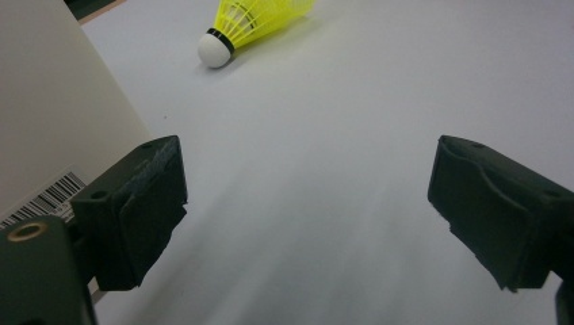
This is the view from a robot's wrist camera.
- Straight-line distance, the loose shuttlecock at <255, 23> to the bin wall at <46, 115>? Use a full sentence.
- The real-world distance between the loose shuttlecock at <255, 23> and the bin wall at <46, 115> is approximately 18.6 centimeters.
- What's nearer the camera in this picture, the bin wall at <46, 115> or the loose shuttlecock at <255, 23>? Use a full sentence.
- Of the two, the bin wall at <46, 115> and the loose shuttlecock at <255, 23>, the one nearest the camera is the bin wall.
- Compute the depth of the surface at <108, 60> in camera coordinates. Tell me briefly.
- The depth of the surface at <108, 60> is 29.8 centimeters.
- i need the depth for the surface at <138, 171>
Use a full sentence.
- In this image, the depth of the surface at <138, 171> is roughly 7.5 centimeters.
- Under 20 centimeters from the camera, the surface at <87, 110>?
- yes
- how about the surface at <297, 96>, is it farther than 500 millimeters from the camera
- no
